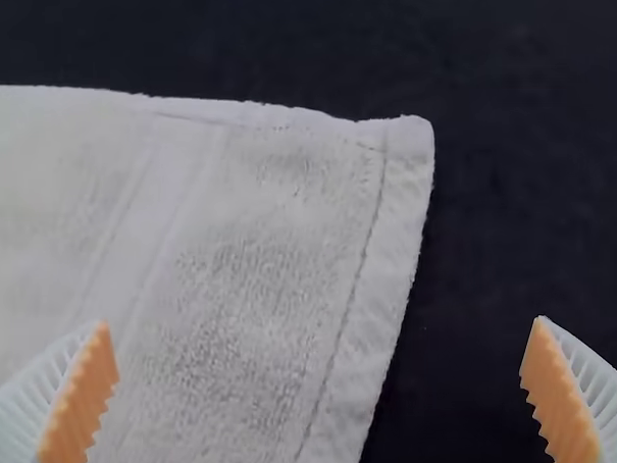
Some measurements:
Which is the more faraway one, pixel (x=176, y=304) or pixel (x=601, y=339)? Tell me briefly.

The more distant is pixel (x=176, y=304).

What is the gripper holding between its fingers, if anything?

Nothing; its fingers are open

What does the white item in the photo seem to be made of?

It seems to be made of soft, fuzzy fabric like terry cloth.

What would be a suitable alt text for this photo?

A white towel lies on a dark surface beneath an open gripper with orange-padded fingers.

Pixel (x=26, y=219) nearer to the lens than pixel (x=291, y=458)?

No

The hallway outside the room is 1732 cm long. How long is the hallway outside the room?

The hallway is 1732 cm long.

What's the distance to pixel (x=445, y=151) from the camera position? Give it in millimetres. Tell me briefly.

Approximately 166 mm.

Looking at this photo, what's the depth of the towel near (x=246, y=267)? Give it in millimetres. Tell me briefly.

Close to 154 mm.

